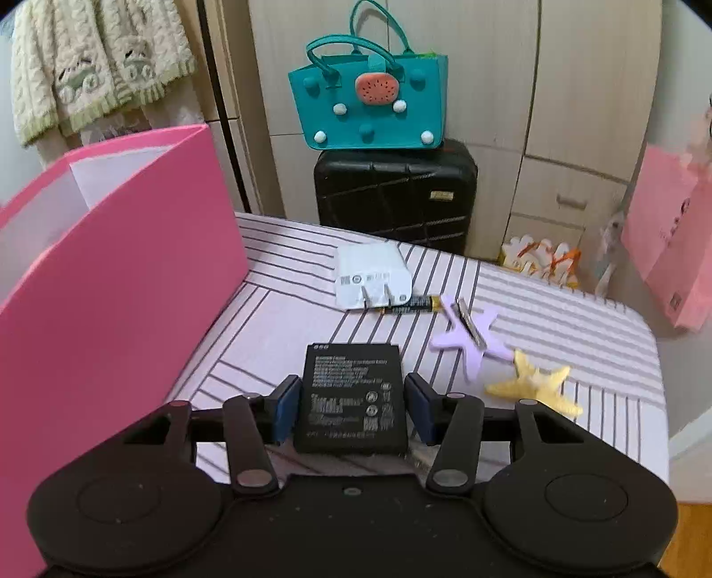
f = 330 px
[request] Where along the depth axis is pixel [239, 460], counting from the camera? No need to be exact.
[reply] 6 centimeters
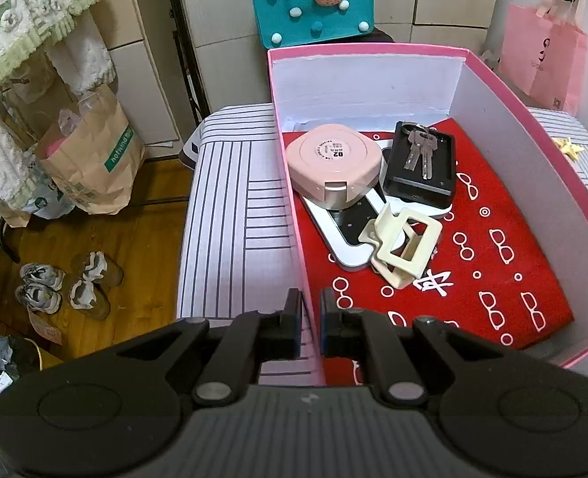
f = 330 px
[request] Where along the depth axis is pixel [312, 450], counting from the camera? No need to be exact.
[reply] 5 centimeters
